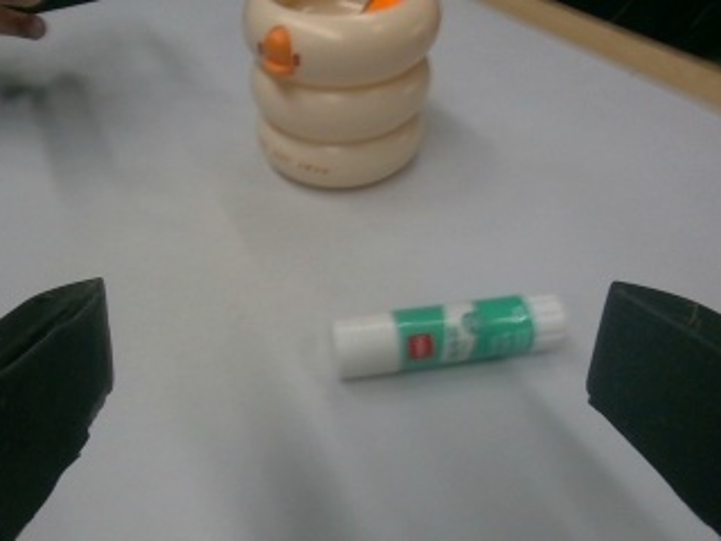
**Confirm or deny: the glue stick is wider than 4.9 cm. Answer yes or no.**
No.

**If you measured straight from the cream ringed pen holder near <341, 71> to the glue stick near <444, 334> with a ruler, what would you get (cm)? Round it. Digits only.**
13

**Tell me the distance from the viewpoint to the cream ringed pen holder. Use cm. Round it. Digits only.**
23

**How much length does the glue stick have (cm)? Round it. Digits only.**
9

